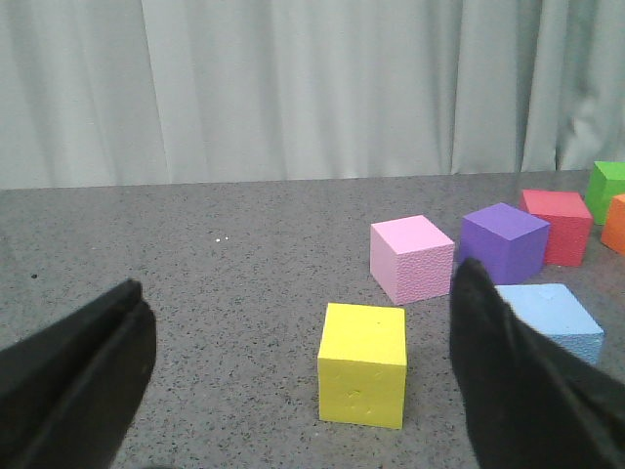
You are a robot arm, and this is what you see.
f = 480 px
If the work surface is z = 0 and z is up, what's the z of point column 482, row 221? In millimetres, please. It's 60 mm up.
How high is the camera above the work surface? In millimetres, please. It's 298 mm up.
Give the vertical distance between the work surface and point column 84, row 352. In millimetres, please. It's 244 mm up.
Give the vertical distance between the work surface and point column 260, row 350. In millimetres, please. Its height is 0 mm.
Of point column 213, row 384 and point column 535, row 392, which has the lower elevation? Point column 213, row 384 is lower.
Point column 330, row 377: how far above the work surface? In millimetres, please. Its height is 44 mm.
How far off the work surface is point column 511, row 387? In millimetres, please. Its height is 232 mm.
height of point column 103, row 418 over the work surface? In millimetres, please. It's 231 mm up.
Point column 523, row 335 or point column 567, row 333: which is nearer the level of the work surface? Point column 567, row 333 is lower.
